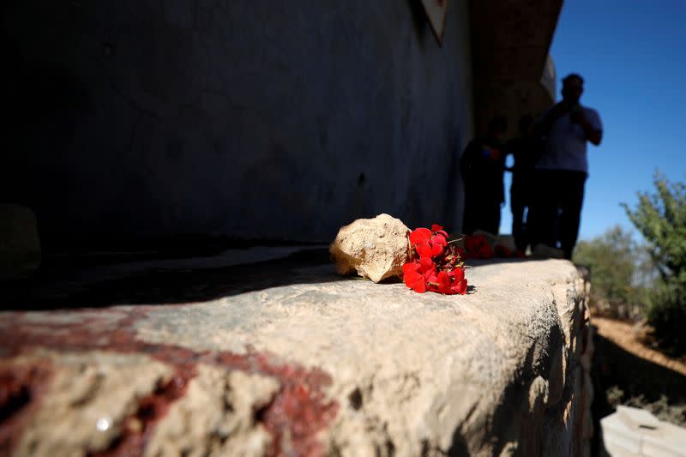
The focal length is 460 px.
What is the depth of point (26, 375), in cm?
110.1
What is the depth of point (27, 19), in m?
1.843
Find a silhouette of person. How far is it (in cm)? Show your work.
Location: (563, 165)
Edges: (553, 246), (575, 75)
Size in pixels = sqrt((575 - 553)^2 + (246 - 75)^2) = 172 px
True size: about 162.6 cm
Distance from the camera = focal length * true size / size in pixels = 460 * 162.6 / 172 = 434.9 cm
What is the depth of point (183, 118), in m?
2.348
